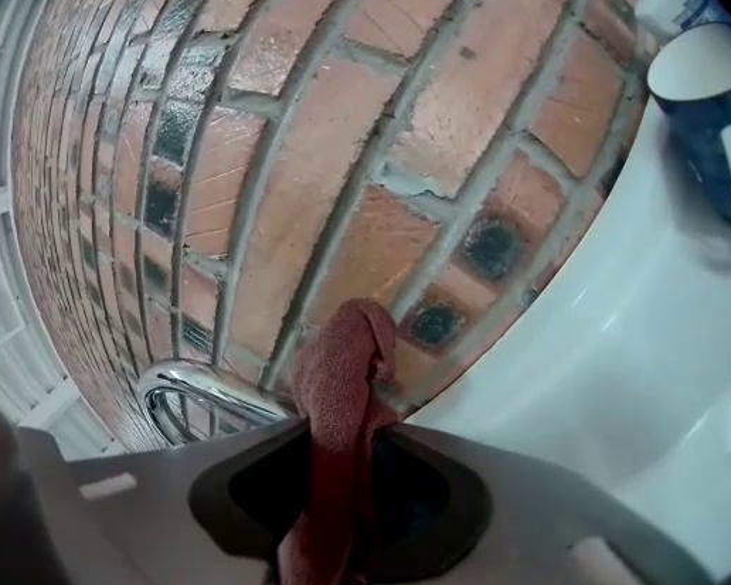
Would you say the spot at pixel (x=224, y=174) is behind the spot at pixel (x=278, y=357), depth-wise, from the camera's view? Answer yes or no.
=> No
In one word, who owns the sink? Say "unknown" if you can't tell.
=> Unknown
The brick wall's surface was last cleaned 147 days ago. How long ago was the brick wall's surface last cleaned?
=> 147 days ago
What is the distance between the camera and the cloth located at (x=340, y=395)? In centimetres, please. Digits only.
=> 8.6
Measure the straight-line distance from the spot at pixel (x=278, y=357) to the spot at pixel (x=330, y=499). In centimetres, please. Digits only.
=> 13.1
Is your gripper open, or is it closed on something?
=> It is closed on a piece of cloth.
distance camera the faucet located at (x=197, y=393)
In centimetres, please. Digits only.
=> 9.5
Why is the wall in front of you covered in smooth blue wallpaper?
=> It isn't wallpapered; the wall is made of reddish-orange bricks.
